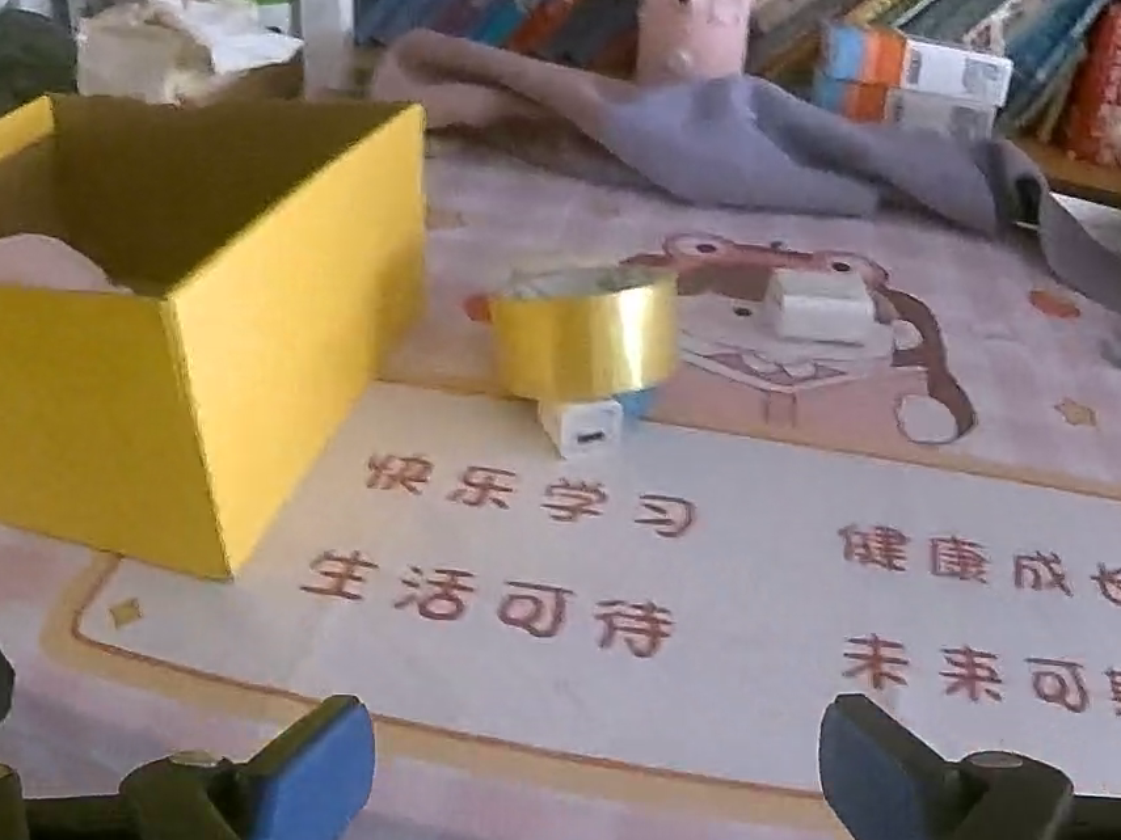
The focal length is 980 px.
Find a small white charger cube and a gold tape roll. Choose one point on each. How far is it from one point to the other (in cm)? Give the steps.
Small white charger cube: at (581, 425), depth ≈ 41.0 cm
Gold tape roll: at (581, 336), depth ≈ 39.4 cm
Difference in the image plane ≈ 3.5 cm
Depth difference = 41.0 - 39.4 = 1.6 cm
Straight-line distance = sqrt(difference in the image plane^2 + depth difference^2) = sqrt(3.5^2 + 1.6^2) = 3.8 cm
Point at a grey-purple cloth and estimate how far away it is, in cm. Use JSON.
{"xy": [755, 144], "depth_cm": 63.0}
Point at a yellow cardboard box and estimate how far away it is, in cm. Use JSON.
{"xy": [98, 381], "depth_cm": 29.4}
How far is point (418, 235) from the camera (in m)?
0.466
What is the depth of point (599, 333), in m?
0.394
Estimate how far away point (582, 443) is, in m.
0.418
